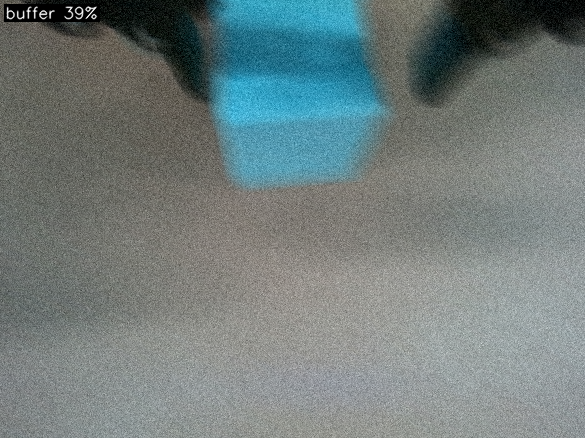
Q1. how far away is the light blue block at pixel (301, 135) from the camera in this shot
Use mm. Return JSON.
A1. {"result_mm": 136}

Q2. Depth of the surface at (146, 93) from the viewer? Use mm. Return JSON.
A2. {"result_mm": 186}

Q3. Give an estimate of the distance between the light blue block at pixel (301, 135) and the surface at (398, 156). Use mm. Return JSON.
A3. {"result_mm": 72}

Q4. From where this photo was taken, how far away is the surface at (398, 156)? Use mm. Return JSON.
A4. {"result_mm": 185}

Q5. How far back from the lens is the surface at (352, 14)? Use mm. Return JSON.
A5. {"result_mm": 134}

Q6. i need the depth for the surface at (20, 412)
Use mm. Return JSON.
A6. {"result_mm": 140}

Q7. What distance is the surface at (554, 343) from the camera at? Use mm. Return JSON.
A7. {"result_mm": 161}

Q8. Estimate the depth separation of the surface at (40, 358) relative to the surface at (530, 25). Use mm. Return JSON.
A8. {"result_mm": 44}

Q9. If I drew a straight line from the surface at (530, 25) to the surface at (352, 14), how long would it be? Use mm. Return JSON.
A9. {"result_mm": 60}

